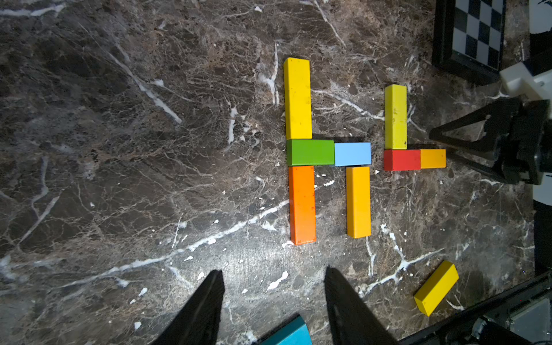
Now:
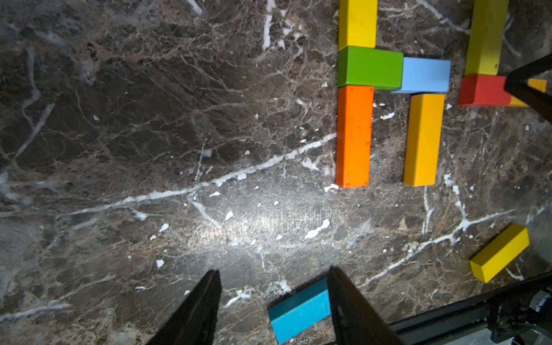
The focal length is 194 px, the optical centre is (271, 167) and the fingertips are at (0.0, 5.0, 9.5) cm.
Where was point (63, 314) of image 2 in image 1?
out of view
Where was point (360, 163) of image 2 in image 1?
[307, 224]
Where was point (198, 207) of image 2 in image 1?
[174, 271]
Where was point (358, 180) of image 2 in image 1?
[307, 238]
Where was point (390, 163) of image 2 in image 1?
[335, 219]
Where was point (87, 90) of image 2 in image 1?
[87, 184]
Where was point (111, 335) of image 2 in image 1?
out of view
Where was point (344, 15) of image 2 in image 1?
[288, 118]
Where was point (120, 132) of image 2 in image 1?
[111, 214]
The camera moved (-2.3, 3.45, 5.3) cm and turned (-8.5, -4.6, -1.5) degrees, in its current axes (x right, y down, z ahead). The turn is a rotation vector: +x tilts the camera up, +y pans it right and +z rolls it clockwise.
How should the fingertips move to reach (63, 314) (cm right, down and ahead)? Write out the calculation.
Match in image 1: out of view, so can't triangulate
Depth by eye ≈ 15.5 cm
Right of the camera ≈ -16.7 cm
Down from the camera ≈ 11.0 cm
Offset = (right, down, depth) − fingertips = (-16.7, 11.0, 15.5) − (0.0, 5.0, 9.5) = (-16.7, 6.0, 6.0) cm
Would the fingertips close on that exact spot? no
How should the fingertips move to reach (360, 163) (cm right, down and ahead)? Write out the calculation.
Match in image 1: (307, 224)
Lens distortion: small
Without the rotation = (307, 224) rotated by (8.5, 4.6, 1.5) degrees = (321, 196)
Shift in x = 321 − 360 = -39 px
Pixels from centre = 321 − 271 = 50 px
Depth = (focal length × move right − pixels from centre × move ahead) ÷ shift = (194 × (-2.3) − 50 × 5.3) ÷ (-39) = (-446.2 − 265) ÷ (-39) = -711.2 ÷ (-39) = 18.2 cm
Right of the camera = (x − centre x) × depth ÷ focal length = (360 − 271) × 18.2 ÷ 194 = 8.3 cm
Down from the camera = (y − centre y) × depth ÷ focal length = (163 − 167) × 18.2 ÷ 194 = -0.4 cm
Offset = (right, down, depth) − fingertips = (8.3, -0.4, 18.2) − (0.0, 5.0, 9.5) = (8.3, -5.4, 8.7) cm
Would the fingertips close on that exact spot? no
